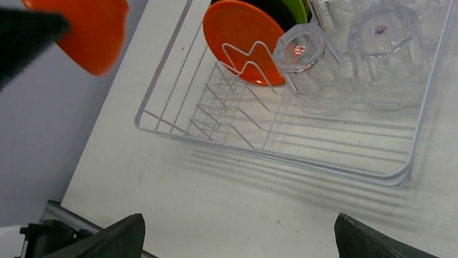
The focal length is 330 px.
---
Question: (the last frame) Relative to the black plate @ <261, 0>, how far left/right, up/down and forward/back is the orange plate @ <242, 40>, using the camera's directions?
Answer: left 24 millimetres, down 30 millimetres, forward 54 millimetres

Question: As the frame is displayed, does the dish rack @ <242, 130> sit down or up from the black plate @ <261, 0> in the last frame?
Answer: down

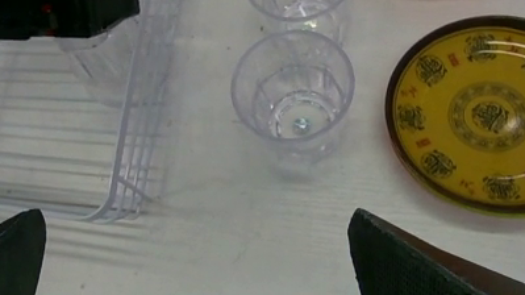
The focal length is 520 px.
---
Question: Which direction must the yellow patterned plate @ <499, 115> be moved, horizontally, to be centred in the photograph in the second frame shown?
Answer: left

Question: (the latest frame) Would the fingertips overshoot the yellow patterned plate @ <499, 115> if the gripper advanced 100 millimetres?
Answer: nope

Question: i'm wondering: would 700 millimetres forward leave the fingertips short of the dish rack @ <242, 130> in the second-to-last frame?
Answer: nope

